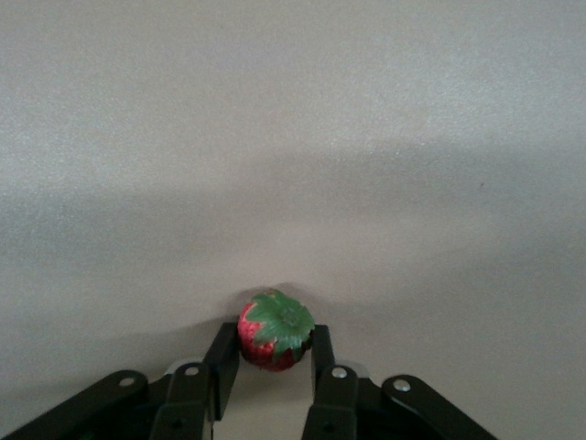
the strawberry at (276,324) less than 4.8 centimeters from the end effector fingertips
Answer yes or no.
Yes.
